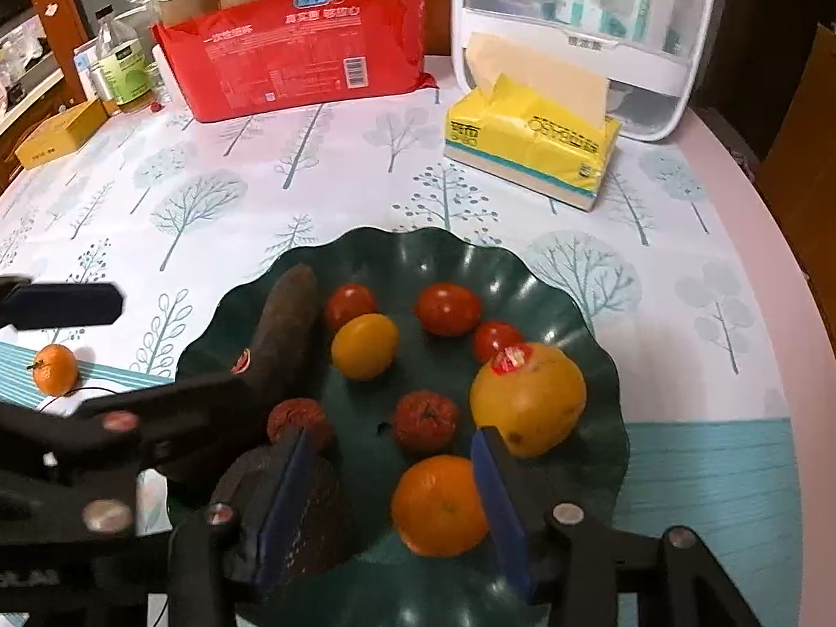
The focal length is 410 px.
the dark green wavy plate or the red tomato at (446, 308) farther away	red tomato
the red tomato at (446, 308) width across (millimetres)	35
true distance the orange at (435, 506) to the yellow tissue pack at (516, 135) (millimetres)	260
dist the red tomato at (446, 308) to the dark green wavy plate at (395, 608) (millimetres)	152
